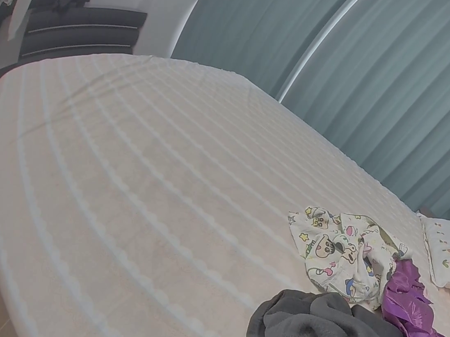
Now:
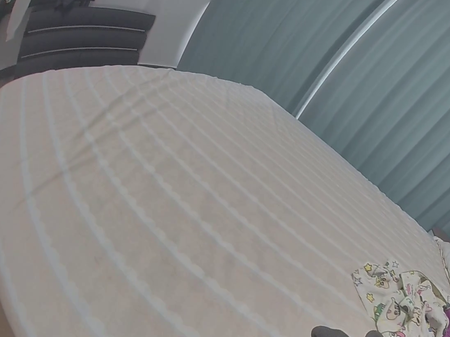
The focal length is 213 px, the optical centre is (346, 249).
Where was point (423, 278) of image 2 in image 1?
[372, 224]
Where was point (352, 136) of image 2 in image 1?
[334, 117]
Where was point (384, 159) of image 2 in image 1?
[366, 138]
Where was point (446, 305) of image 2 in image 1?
[400, 254]
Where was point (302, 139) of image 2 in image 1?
[274, 114]
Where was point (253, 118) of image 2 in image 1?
[224, 94]
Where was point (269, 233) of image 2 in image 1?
[204, 171]
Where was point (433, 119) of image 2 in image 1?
[414, 96]
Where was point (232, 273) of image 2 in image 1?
[154, 192]
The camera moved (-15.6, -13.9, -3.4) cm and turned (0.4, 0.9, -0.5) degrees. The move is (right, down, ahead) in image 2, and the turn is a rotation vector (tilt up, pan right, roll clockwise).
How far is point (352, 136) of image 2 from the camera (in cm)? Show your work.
In image 1: (334, 117)
Lens distortion: too large to triangulate
Depth ≈ 150.5 cm
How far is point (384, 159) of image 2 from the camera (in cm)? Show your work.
In image 1: (366, 138)
Lens distortion: too large to triangulate
Depth ≈ 154.1 cm
